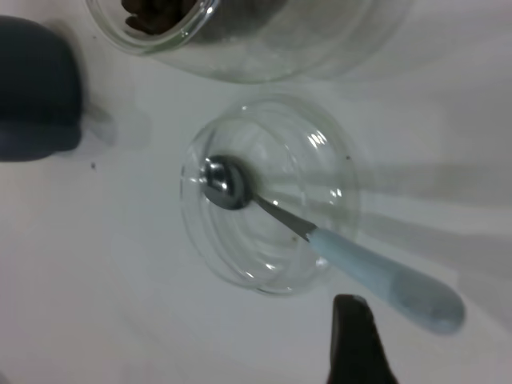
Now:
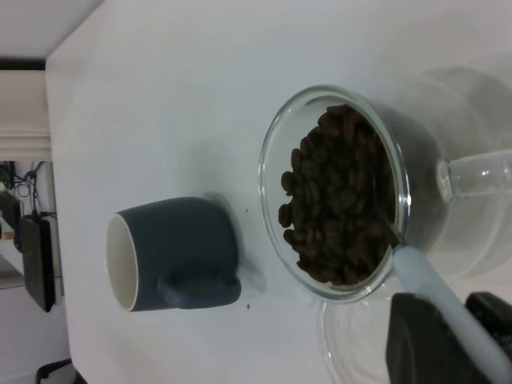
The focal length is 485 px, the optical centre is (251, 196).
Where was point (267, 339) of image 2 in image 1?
[115, 202]
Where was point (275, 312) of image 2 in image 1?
[126, 167]
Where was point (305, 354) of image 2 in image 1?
[158, 214]
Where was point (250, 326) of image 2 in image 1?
[95, 190]
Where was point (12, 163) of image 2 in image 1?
out of view
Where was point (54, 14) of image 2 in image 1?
out of view
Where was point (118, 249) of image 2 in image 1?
out of view
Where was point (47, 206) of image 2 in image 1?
out of view
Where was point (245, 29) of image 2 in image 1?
out of view
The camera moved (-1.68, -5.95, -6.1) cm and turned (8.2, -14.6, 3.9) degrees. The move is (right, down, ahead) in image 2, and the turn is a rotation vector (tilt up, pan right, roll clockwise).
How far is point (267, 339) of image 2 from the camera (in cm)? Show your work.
Same point in image 1: (115, 202)
Lens distortion: small
Without the rotation = (115, 202) rotated by (-8.2, 14.6, -3.9) degrees = (244, 276)
Parallax in y = 276 - 339 = -63 px
Pixels from centre = 276 - 196 = 80 px
Depth = (focal length * move down - pixels from centre * move ahead) / parallax = (485 * (-5.95) - 80 * (-6.1)) / (-63) = (-2885.75 - (-488)) / (-63) = -2397.75 / (-63) = 38.1 cm
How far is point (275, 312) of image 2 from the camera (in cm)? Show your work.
Same point in image 1: (126, 167)
Lens distortion: small
Without the rotation = (126, 167) rotated by (-8.2, 14.6, -3.9) degrees = (253, 241)
Parallax in y = 241 - 312 = -71 px
Pixels from centre = 241 - 196 = 45 px
Depth = (focal length * move down - pixels from centre * move ahead) / parallax = (485 * (-5.95) - 45 * (-6.1)) / (-71) = (-2885.75 - (-274.5)) / (-71) = -2611.25 / (-71) = 36.8 cm
